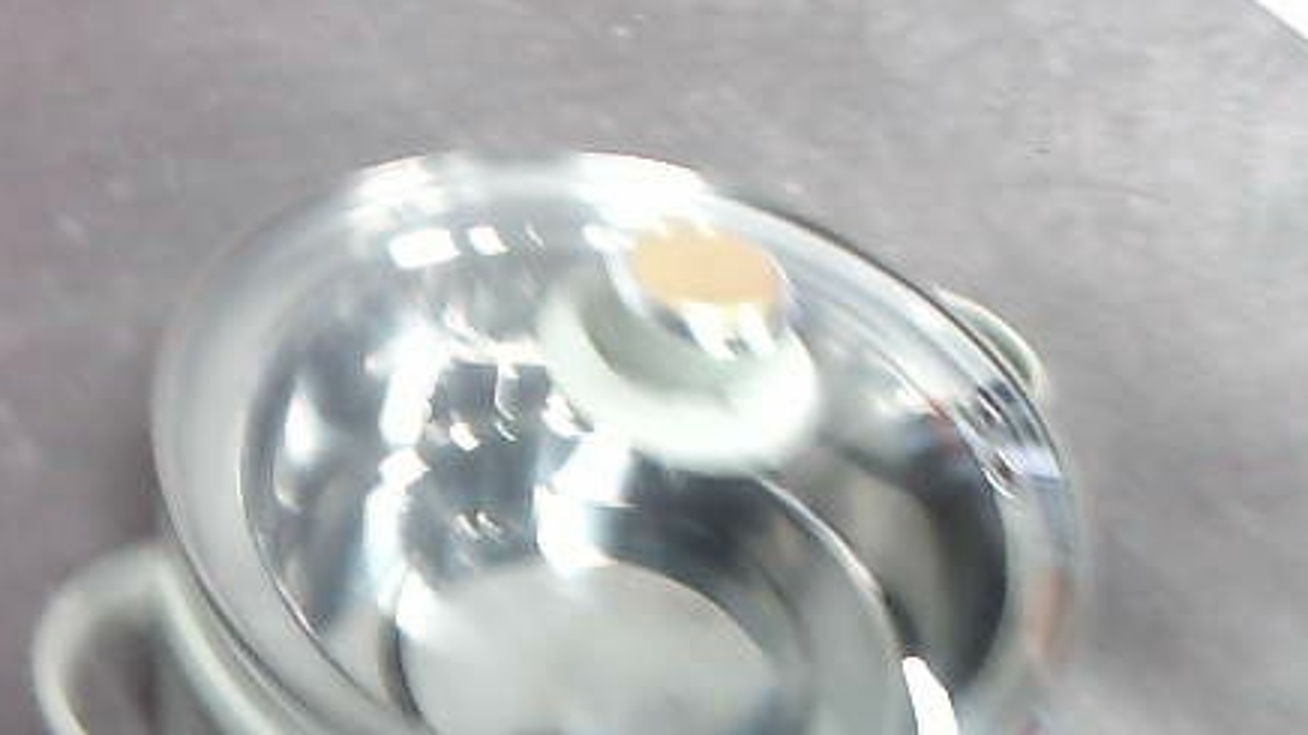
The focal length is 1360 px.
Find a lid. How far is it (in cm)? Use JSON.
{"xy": [634, 514], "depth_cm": 48.9}
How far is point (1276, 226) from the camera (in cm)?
85.3
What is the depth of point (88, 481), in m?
0.470
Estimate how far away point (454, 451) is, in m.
0.440
